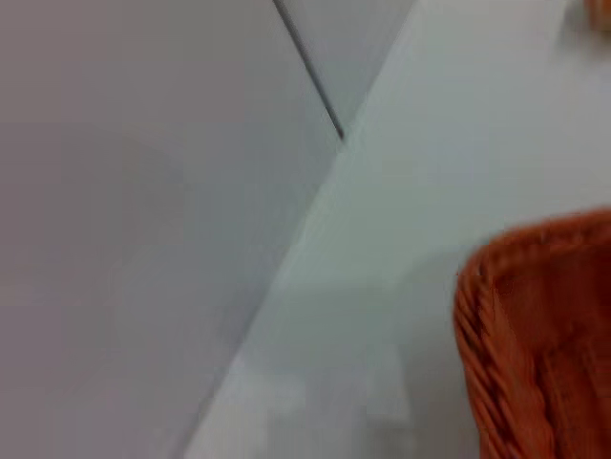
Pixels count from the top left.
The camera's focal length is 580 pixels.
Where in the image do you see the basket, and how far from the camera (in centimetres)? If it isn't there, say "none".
(535,345), 27.8cm
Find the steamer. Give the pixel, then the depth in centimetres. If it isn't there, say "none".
none
